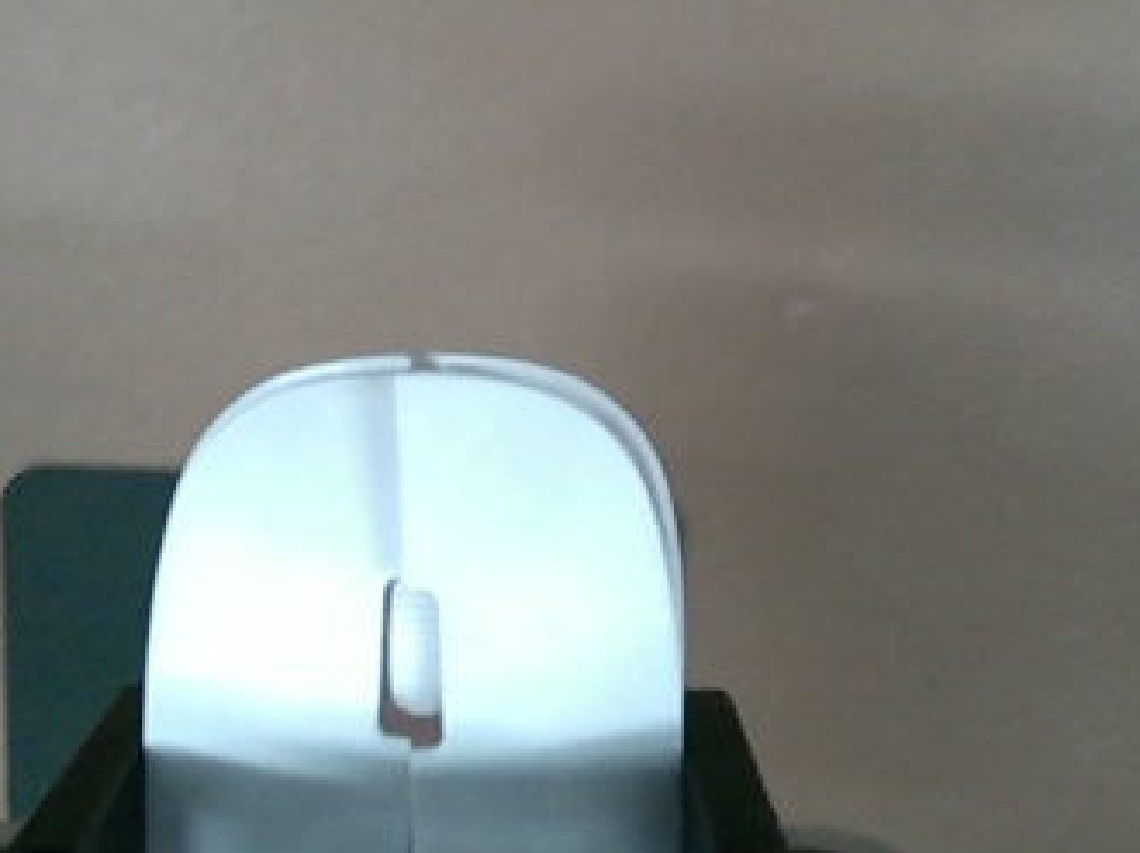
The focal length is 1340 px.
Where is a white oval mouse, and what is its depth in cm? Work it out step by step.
Position in the image: (412, 709)
Endpoints: (146, 730), (678, 730)
Size in pixels = 678 - 146 = 532 px
Actual size: about 5.8 cm
Depth = focal length * actual size / size in pixels = 1340 * 5.8 / 532 = 14.6 cm
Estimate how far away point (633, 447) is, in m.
0.151
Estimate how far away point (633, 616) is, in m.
0.145
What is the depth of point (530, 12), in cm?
30.5
